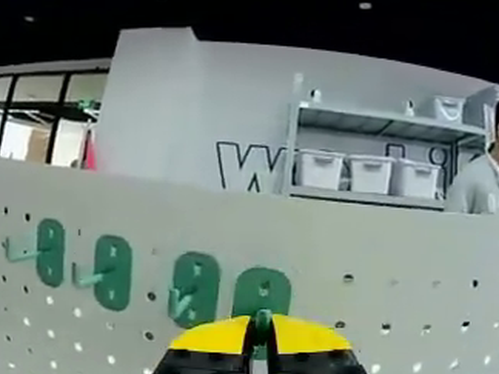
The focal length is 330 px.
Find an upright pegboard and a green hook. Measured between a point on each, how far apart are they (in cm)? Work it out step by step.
Upright pegboard: pixel (390, 294), depth ≈ 15.0 cm
Green hook: pixel (262, 294), depth ≈ 15.6 cm
Difference in the image plane ≈ 6.7 cm
Depth difference = 15.6 − 15.0 = 0.6 cm
Straight-line distance = √(difference in the image plane² + depth difference²) = √(6.7² + 0.6²) = 6.7 cm
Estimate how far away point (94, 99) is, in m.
3.519
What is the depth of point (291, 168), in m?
2.051
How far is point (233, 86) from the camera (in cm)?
278.0
